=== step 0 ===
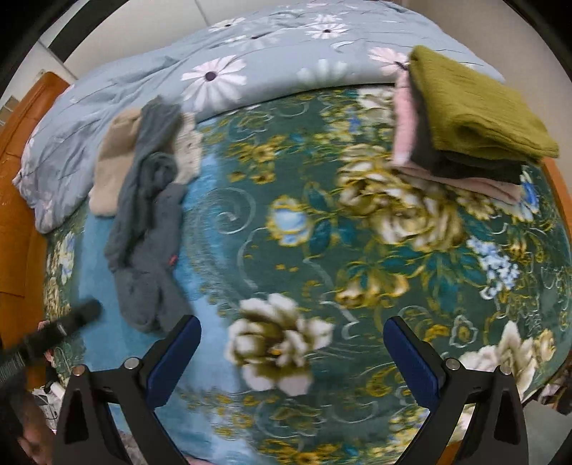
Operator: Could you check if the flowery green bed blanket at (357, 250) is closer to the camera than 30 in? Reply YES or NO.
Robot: YES
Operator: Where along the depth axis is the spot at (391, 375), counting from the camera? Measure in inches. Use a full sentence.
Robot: The spot at (391, 375) is at a depth of 11.3 in.
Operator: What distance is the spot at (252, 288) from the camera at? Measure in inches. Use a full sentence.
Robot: From the lens, the spot at (252, 288) is about 14.5 in away.
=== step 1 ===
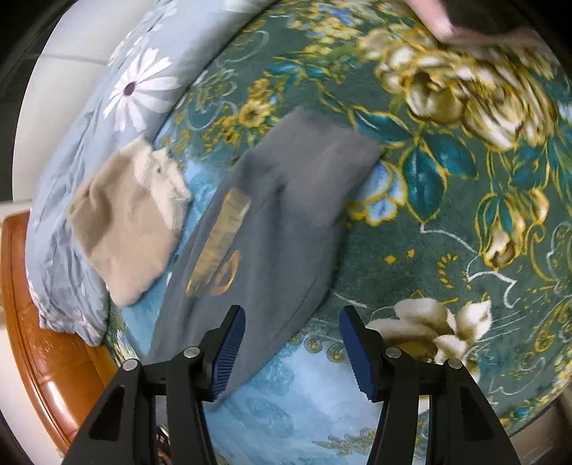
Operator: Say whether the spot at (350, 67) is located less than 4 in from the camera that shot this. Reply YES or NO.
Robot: NO
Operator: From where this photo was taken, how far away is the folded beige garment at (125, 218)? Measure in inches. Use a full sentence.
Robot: Relative to the camera, the folded beige garment at (125, 218) sits at a depth of 13.7 in.
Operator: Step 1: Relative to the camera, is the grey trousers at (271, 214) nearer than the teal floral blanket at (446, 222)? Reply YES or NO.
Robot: NO
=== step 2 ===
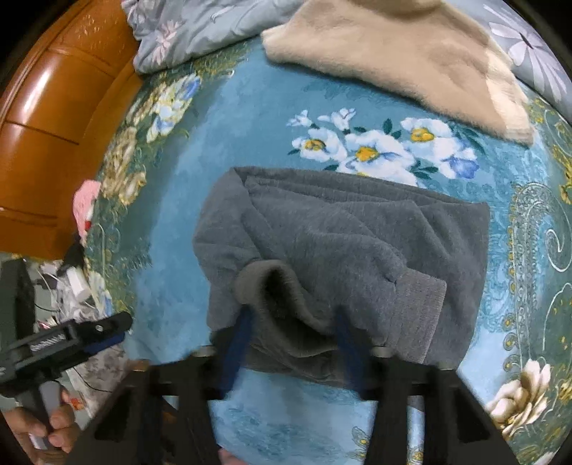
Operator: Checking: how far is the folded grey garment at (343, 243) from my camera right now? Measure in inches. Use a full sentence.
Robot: The distance from the camera to the folded grey garment at (343, 243) is 6.8 in.
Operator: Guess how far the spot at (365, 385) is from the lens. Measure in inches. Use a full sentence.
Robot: The spot at (365, 385) sits 2.3 in from the camera.
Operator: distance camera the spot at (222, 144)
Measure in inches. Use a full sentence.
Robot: Along the camera's viewing axis, the spot at (222, 144) is 11.7 in out.
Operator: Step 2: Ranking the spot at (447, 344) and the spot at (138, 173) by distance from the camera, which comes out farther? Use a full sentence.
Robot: Ranking the spot at (447, 344) and the spot at (138, 173) by depth, the farther comes out as the spot at (138, 173).
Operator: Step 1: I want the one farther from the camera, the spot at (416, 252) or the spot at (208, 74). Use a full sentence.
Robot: Of the spot at (416, 252) and the spot at (208, 74), the one farther from the camera is the spot at (208, 74).
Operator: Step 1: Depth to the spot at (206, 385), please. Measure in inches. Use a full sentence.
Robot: The estimated depth of the spot at (206, 385) from the camera is 2.4 in.
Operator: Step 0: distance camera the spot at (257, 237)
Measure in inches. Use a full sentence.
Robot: The range from the camera to the spot at (257, 237) is 15.3 in.
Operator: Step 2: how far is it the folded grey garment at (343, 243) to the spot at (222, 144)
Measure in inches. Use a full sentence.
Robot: Taking depth into account, the folded grey garment at (343, 243) and the spot at (222, 144) are 9.7 in apart.
